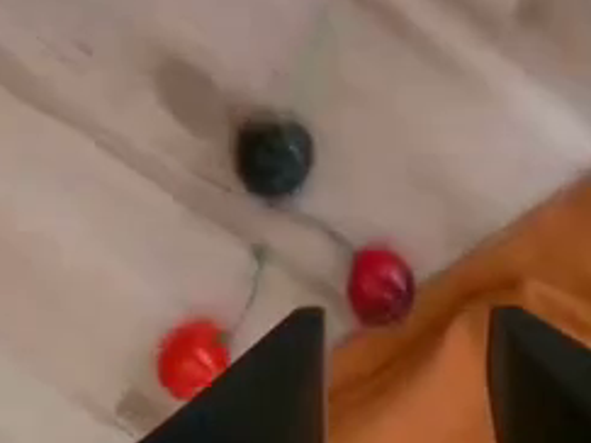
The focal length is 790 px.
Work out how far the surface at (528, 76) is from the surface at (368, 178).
2.2in

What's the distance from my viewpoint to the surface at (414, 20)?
8.7in

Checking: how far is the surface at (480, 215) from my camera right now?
9.3in

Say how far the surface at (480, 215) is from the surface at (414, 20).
2.4in

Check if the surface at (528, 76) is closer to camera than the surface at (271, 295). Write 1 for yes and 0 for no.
1

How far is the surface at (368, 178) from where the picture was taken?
9.4in

